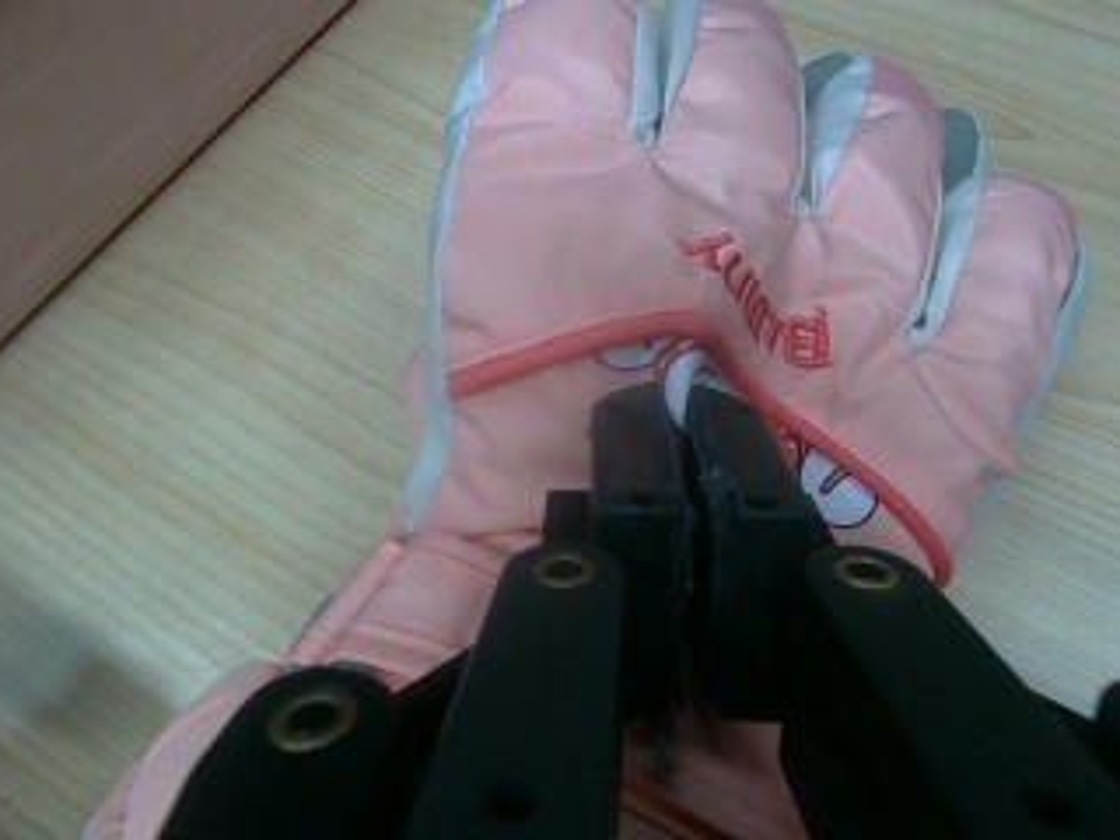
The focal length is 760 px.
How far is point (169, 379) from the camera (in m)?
0.20
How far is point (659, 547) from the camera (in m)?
0.08
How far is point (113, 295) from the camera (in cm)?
21.6
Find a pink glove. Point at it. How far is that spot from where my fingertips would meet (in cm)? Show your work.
Where the fingertips would meet: pixel (654, 463), depth: about 11.2 cm
Pink glove: pixel (726, 218), depth: about 12.3 cm
Ahead = object depth - fingertip depth = 12.3 - 11.2 = 1.1 cm
Right of the fingertips: about 1.3 cm
Down from the fingertips: about -3.9 cm
Total distance = sqrt(ahead^2 + right^2 + down^2) = sqrt(1.1^2 + 1.3^2 + (-3.9)^2) = 4.3 cm
